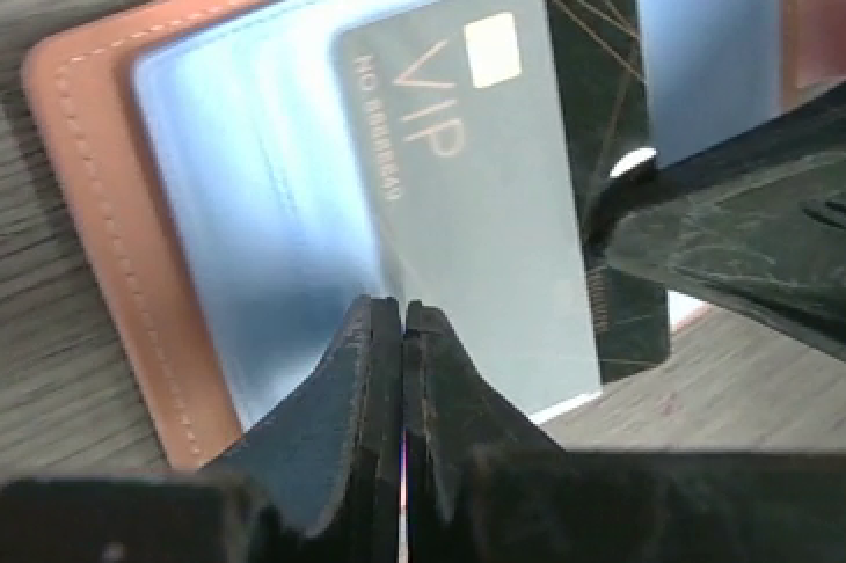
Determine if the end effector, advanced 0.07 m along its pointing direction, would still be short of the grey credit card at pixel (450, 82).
no
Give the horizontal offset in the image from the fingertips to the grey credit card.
right by 0.009 m
